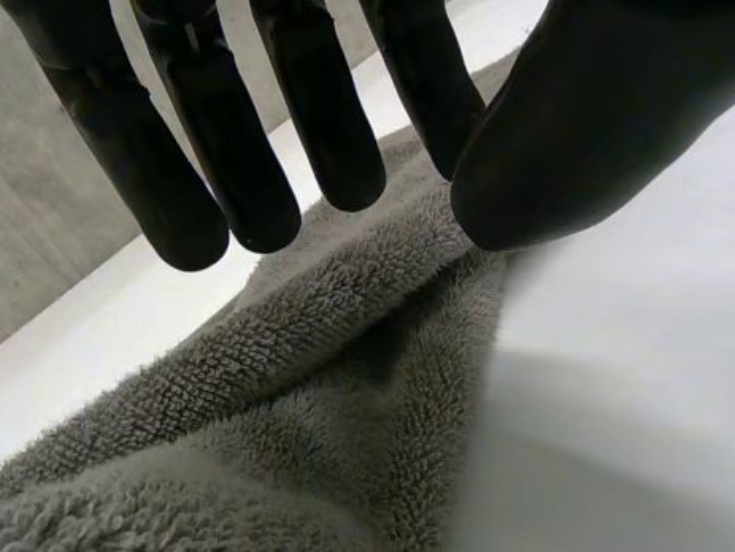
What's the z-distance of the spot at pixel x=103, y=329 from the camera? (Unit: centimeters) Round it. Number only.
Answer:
51
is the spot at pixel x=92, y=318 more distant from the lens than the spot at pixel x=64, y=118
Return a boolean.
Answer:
false
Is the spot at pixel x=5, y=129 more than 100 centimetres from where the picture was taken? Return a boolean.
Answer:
false
